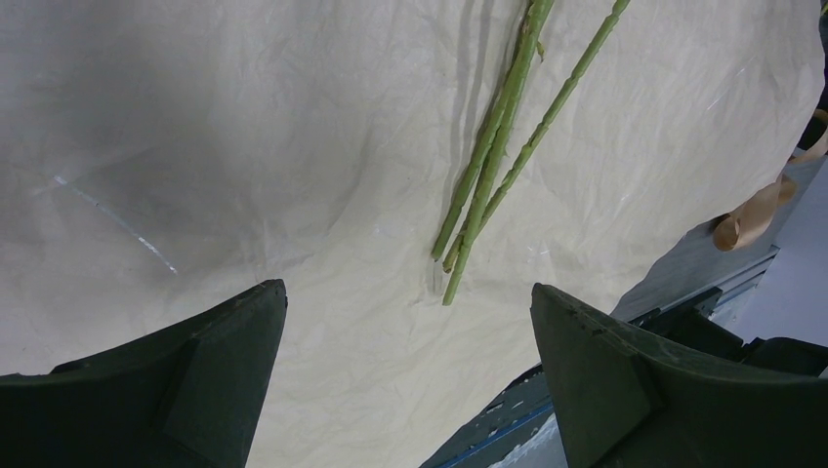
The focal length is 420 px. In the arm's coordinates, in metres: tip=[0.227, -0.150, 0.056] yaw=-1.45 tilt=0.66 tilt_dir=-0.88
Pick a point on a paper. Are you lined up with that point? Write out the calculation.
Paper: at (236, 136)
Spot straight below the gripper: (349, 234)
Offset right in the image ≈ -0.037 m
Offset up in the image ≈ 0.050 m
Image right, in the arm's axes = (cos(yaw), sin(yaw)) = (cos(-1.45), sin(-1.45)) = (0.121, -0.993)
Image up, in the arm's axes = (-sin(yaw), cos(yaw)) = (0.993, 0.121)
Move = offset right · image right + offset up · image up = -0.037 · (0.121, -0.993) + 0.050 · (0.993, 0.121) = (0.045, 0.043) m
New position = tip + move = (0.227, -0.150) + (0.045, 0.043) = (0.272, -0.107) m
Distance to move = √(0.045² + 0.043²) = 0.062 m
Lined up (within 0.02 m)? 0.062 ≥ 0.02, so no
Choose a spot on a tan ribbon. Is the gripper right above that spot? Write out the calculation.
Tan ribbon: at (746, 223)
Spot straight below the gripper: (349, 234)
Offset right in the image ≈ 0.408 m
Offset up in the image ≈ -0.106 m (measured parallel to the ground, though from here the point appears above the landing spot)
Image right, in the arm's axes = (cos(yaw), sin(yaw)) = (cos(-1.45), sin(-1.45)) = (0.121, -0.993)
Image up, in the arm's axes = (-sin(yaw), cos(yaw)) = (0.993, 0.121)
Move = offset right · image right + offset up · image up = 0.408 · (0.121, -0.993) + (-0.106) · (0.993, 0.121) = (-0.056, -0.418) m
New position = tip + move = (0.227, -0.150) + (-0.056, -0.418) = (0.171, -0.568) m
Distance to move = √((-0.056)² + (-0.418)²) = 0.422 m
Lined up (within 0.02 m)? 0.422 ≥ 0.02, so no
